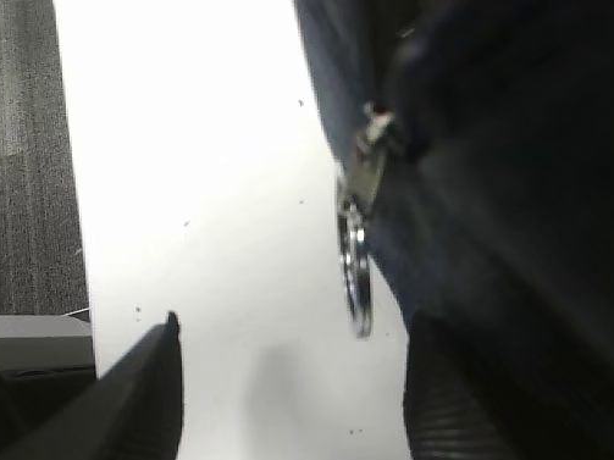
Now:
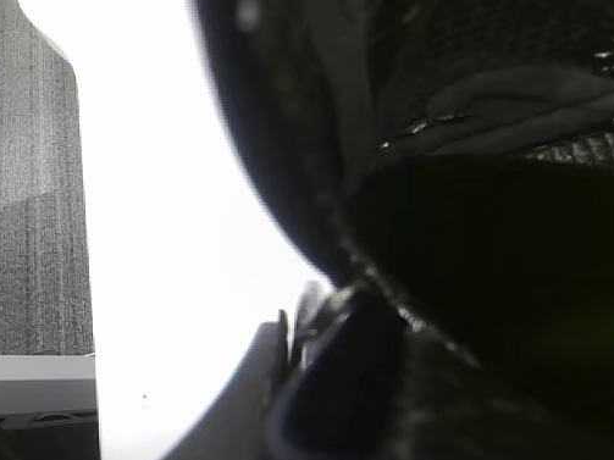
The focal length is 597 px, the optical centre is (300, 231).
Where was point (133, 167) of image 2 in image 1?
[116, 88]
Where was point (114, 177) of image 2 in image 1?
[96, 98]
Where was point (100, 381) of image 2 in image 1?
[93, 295]
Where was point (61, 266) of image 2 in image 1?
[32, 229]
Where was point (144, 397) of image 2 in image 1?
[138, 308]
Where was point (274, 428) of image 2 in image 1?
on the gripper
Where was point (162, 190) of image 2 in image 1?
[147, 110]
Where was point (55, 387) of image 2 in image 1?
[33, 344]
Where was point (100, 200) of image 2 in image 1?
[83, 121]
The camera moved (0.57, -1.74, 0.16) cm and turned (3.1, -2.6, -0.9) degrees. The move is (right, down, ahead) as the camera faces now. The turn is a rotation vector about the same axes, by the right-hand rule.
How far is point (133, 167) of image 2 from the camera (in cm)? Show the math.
Same point in image 1: (116, 88)
Lens distortion: small
With the camera's turn undone = (116, 88) rotated by (-3.1, 2.6, 0.9) degrees = (149, 121)
Shift in y = 121 - 167 = -46 px
Pixels from centre = 121 - 231 = -110 px
Depth = (focal length · move down - pixels from centre · move ahead) / shift = (597 · (-1.74) - (-110) · 0.16) / (-46) = (-1038.78 - (-17.6)) / (-46) = -1021.18 / (-46) = 22.2 cm
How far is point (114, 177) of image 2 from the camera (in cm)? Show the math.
Same point in image 1: (96, 98)
Lens distortion: small
With the camera's turn undone = (96, 98) rotated by (-3.1, 2.6, 0.9) degrees = (130, 130)
Shift in y = 130 - 177 = -47 px
Pixels from centre = 130 - 231 = -101 px
Depth = (focal length · move down - pixels from centre · move ahead) / shift = (597 · (-1.74) - (-101) · 0.16) / (-47) = (-1038.78 - (-16.16)) / (-47) = -1022.62 / (-47) = 21.8 cm
